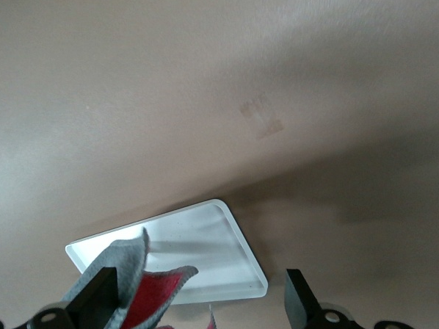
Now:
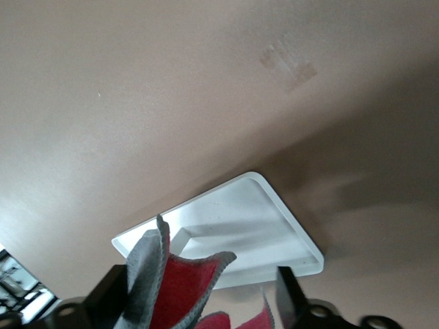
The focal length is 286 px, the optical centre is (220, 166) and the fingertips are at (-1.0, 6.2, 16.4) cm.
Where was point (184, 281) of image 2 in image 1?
[144, 291]
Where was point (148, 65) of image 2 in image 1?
[141, 92]
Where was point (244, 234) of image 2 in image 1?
[200, 254]
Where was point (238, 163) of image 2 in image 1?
[207, 190]
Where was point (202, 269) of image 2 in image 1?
[164, 280]
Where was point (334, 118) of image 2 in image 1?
[291, 166]
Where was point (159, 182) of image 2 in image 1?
[128, 196]
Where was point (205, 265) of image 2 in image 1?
[167, 277]
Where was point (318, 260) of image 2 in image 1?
[263, 285]
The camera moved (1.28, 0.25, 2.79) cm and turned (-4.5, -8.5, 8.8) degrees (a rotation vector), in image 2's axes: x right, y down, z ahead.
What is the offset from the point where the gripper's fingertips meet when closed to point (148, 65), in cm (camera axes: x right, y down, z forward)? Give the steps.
Same point in image 1: (141, 92)
Lens distortion: small
Corrected for the turn = (141, 92) rotated by (4.5, 8.5, -8.8) degrees = (172, 80)
Disparity in x = 172 - 148 = 24 px
Pixels from centre = 172 - 220 = -48 px
Depth = (focal length · move right - pixels from centre · move ahead) / disparity = (286 · 1.28 - (-48) · 2.79) / 24 = (366.08 - (-133.92)) / 24 = 500 / 24 = 20.8 cm
Right of the camera = (x - centre x) · depth / focal length = (148 - 220) · 20.8 / 286 = -5.2 cm
Down from the camera = (y - centre y) · depth / focal length = (65 - 166) · 20.8 / 286 = -7.3 cm
From the fingertips = (right, down, depth) - fingertips = (-5.2, -7.3, 20.8) - (-1.0, 6.2, 16.4) = (-4.2, -13.5, 4.4) cm
Is that point where the fingertips would close? no
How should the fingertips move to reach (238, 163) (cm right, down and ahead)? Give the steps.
Same point in image 1: (207, 190)
Lens distortion: small
Corrected for the turn = (207, 190) rotated by (4.5, 8.5, -8.8) degrees = (251, 166)
Disparity in x = 251 - 238 = 13 px
Pixels from centre = 251 - 220 = 31 px
Depth = (focal length · move right - pixels from centre · move ahead) / disparity = (286 · 1.28 - 31 · 2.79) / 13 = (366.08 - 86.49) / 13 = 279.59 / 13 = 21.5 cm
Right of the camera = (x - centre x) · depth / focal length = (238 - 220) · 21.5 / 286 = 1.4 cm
Down from the camera = (y - centre y) · depth / focal length = (163 - 166) · 21.5 / 286 = -0.2 cm
From the fingertips = (right, down, depth) - fingertips = (1.4, -0.2, 21.5) - (-1.0, 6.2, 16.4) = (2.4, -6.4, 5.1) cm
Is that point where the fingertips would close? no
